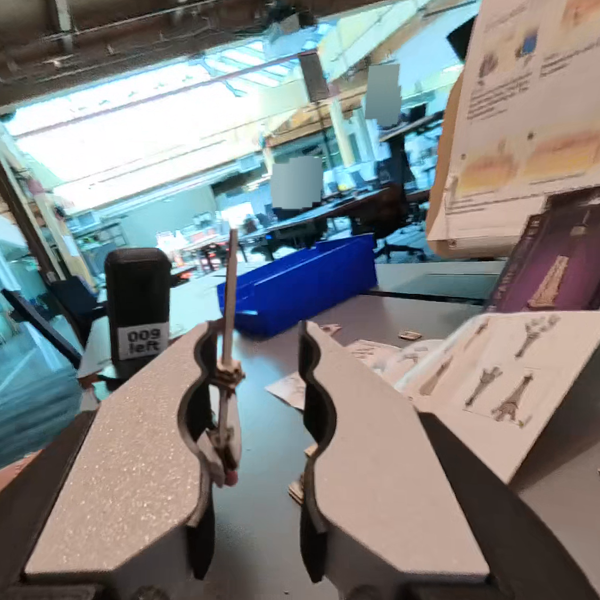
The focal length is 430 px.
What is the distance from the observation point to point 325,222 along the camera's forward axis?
3.830 m

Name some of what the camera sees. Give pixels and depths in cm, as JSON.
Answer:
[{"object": "spire", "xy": [229, 316], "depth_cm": 18.0}]

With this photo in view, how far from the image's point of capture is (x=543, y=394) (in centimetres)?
30.3

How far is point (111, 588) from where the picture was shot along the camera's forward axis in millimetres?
54

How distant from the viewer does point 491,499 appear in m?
0.073

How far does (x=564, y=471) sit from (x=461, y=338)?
0.146 meters

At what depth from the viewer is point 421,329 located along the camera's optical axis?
1.951 feet

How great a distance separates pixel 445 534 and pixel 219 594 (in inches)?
9.83

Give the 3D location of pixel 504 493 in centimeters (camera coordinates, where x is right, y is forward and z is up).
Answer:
(3.6, 7.5, -3.5)

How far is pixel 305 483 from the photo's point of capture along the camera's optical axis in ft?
0.239

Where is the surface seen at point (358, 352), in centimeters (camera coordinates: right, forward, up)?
(7.5, 58.2, -7.7)

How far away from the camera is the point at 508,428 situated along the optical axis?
29.8 centimetres

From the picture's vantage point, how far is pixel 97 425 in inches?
3.22
